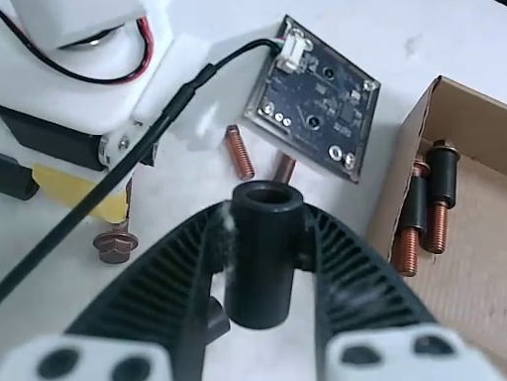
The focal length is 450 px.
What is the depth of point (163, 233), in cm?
23.6
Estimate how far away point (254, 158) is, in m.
0.274
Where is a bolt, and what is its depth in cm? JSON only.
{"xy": [442, 157], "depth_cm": 28.3}
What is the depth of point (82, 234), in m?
0.227
